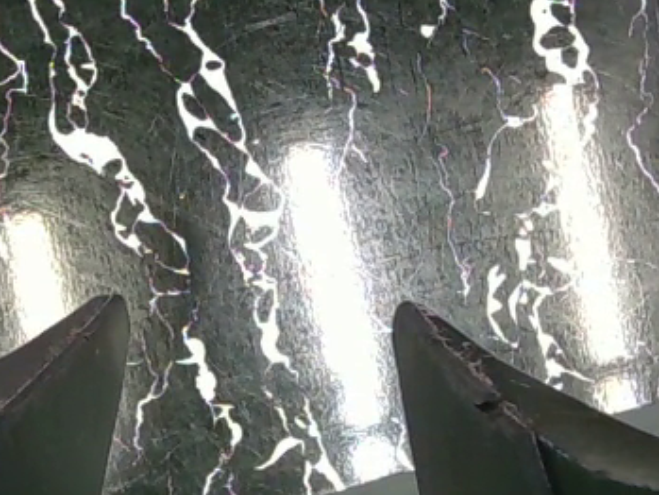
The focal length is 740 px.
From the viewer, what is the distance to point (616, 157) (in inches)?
14.03

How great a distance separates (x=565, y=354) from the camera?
0.36 meters

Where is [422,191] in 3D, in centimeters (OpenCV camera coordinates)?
(4.1, -2.5, 33.8)

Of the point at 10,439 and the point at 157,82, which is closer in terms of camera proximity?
the point at 10,439

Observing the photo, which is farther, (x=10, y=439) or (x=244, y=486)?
(x=244, y=486)

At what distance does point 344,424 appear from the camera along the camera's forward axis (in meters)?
0.34

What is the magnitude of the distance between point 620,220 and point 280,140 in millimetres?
167

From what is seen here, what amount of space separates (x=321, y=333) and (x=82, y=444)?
0.22 metres

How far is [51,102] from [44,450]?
237 mm

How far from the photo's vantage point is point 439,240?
1.121 ft

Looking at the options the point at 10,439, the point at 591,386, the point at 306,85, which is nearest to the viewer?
the point at 10,439

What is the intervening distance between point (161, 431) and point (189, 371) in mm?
30

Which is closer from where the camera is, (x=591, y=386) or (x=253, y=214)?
(x=253, y=214)

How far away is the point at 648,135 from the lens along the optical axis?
359mm

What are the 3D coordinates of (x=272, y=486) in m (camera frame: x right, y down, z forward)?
(-0.026, 0.108, 0.336)

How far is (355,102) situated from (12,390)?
0.26m

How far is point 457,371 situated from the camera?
11.0 cm

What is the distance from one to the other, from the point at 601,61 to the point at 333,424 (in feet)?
0.69

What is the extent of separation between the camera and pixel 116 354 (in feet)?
0.47

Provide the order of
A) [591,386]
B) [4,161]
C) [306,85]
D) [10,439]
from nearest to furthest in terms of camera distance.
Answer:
[10,439], [4,161], [306,85], [591,386]

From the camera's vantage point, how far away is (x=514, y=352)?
35.4 cm

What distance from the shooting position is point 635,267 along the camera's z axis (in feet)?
1.19

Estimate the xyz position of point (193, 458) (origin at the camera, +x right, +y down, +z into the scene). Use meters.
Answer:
(-0.061, 0.094, 0.327)
